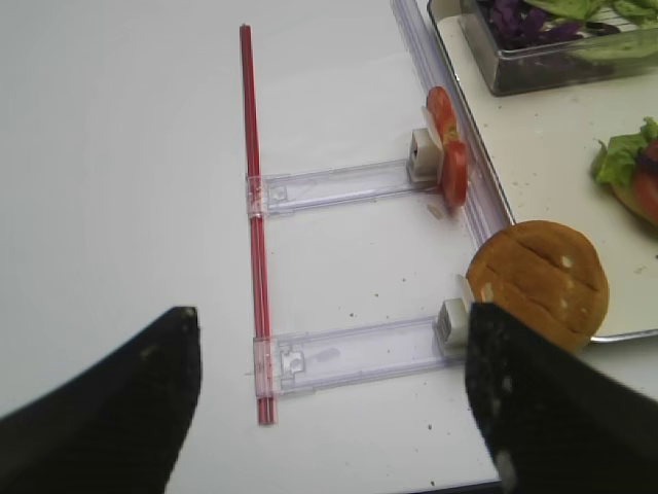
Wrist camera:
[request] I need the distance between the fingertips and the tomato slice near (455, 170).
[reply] Around 24.8cm.
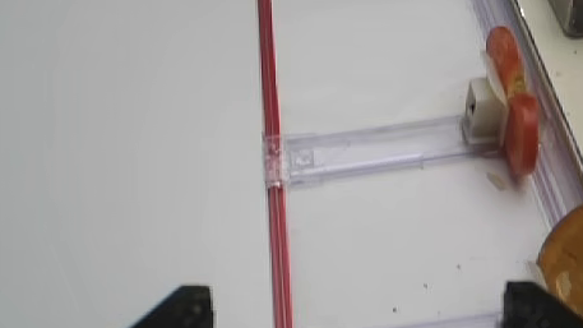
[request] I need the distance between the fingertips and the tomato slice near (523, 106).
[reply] Around 25.7cm.
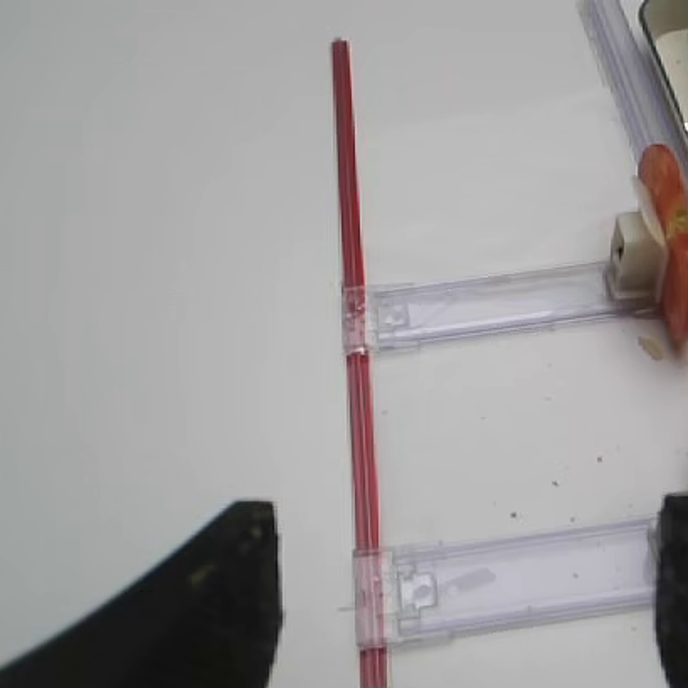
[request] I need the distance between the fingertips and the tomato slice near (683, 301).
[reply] Around 25.2cm.
